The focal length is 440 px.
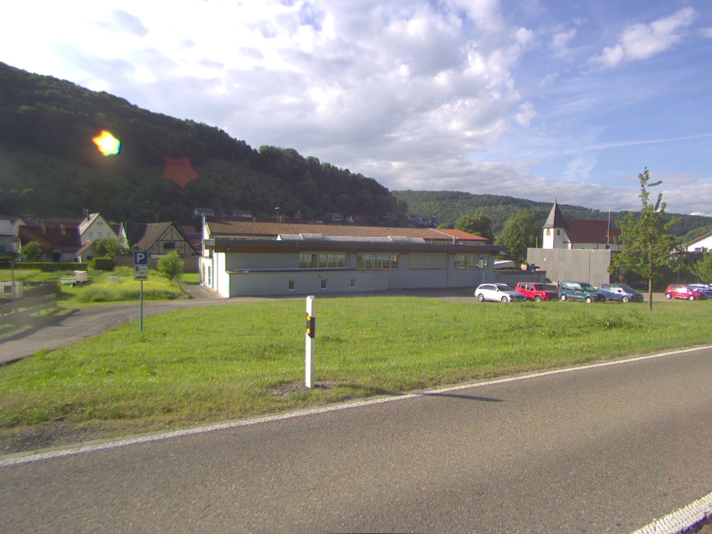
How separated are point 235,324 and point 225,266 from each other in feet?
82.8

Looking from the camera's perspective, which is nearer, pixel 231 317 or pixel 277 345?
pixel 277 345

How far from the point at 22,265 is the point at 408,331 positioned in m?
70.9

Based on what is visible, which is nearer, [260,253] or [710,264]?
[710,264]

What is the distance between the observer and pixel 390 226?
237ft

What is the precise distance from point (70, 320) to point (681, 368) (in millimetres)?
21249

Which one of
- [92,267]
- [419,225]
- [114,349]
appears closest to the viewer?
[114,349]

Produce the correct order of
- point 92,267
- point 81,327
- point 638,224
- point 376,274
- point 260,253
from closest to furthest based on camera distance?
point 81,327
point 638,224
point 260,253
point 376,274
point 92,267

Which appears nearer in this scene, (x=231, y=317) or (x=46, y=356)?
(x=46, y=356)

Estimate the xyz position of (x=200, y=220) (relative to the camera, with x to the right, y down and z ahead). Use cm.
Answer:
(-2206, -639, 6367)

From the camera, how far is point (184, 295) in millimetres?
35030

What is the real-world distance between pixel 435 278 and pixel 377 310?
29.7 meters

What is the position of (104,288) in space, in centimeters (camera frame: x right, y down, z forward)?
(-1960, 164, 3524)

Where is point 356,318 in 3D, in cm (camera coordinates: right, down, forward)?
(2, 192, 1694)

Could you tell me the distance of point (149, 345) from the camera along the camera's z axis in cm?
1034

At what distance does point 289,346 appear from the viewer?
10799mm

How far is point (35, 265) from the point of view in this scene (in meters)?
65.6

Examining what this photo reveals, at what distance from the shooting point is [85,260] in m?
69.2

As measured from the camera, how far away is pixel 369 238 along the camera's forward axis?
51302mm

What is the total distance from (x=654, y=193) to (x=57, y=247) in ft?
304

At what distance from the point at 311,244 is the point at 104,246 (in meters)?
56.4

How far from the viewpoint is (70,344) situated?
10992 millimetres

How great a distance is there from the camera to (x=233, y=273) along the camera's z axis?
37646mm
